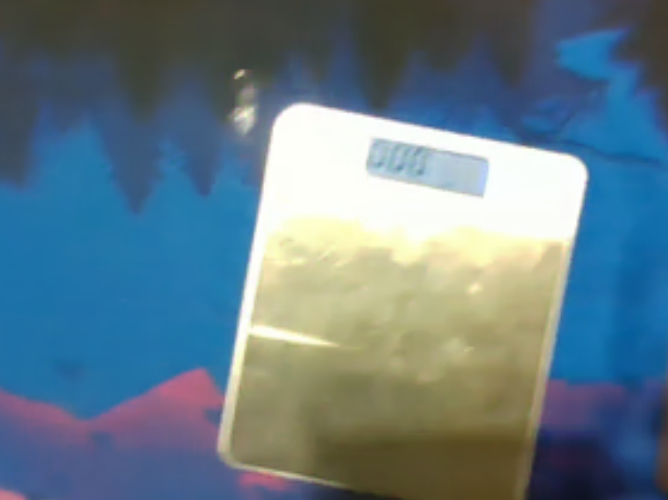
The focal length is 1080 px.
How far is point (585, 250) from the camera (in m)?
0.377
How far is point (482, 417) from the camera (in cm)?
37.1
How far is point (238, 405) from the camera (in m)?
0.372
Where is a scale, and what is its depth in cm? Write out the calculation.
Position in the image: (415, 228)
Edges: (364, 490), (434, 131)
Size in pixels = √((434 − 364)² + (490 − 131)²) = 366 px
Real size ≈ 12.6 cm
Depth = focal length × real size / size in pixels = 1080 × 12.6 / 366 = 37.2 cm
